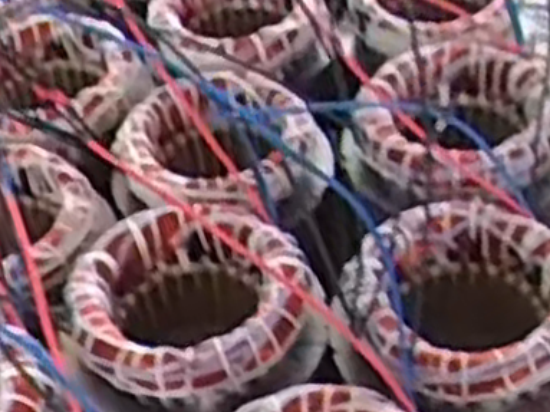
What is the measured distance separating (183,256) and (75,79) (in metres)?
0.257

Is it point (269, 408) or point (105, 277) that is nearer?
point (269, 408)

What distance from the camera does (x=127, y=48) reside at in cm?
85.7

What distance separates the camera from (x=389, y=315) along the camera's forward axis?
581mm

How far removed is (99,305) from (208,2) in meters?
0.374

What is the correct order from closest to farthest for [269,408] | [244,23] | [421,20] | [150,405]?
[269,408], [150,405], [421,20], [244,23]

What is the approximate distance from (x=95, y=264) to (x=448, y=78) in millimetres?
293

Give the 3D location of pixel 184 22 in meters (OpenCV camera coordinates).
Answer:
(-0.072, -0.147, 0.902)

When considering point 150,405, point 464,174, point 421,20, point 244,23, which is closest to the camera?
point 150,405

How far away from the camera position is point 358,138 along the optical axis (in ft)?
2.432

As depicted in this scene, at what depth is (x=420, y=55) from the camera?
0.782m

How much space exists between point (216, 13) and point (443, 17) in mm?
205

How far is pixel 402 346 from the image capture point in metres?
0.576

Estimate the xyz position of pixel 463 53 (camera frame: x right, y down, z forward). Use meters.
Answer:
(0.131, -0.106, 0.775)

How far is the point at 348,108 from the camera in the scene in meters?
0.741

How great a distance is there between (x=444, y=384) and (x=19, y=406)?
0.223 meters

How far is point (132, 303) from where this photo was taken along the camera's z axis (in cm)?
67.2

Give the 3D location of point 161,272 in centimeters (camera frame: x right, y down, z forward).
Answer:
(-7.1, 4.2, 69.9)

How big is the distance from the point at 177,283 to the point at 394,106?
18.0 centimetres

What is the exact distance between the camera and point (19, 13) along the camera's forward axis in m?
0.905

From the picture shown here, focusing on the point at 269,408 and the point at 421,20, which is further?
the point at 421,20

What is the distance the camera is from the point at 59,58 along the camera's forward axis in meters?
0.884
